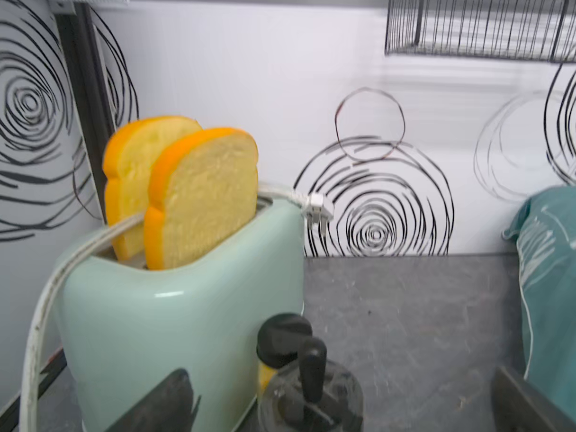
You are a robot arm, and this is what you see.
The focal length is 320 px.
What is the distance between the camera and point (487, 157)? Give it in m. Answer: 0.490 m
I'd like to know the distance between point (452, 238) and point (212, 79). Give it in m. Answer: 0.472 m
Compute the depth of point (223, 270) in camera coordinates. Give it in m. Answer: 0.234 m
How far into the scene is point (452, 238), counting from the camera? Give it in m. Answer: 0.542 m
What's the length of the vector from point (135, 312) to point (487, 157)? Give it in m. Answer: 0.532 m
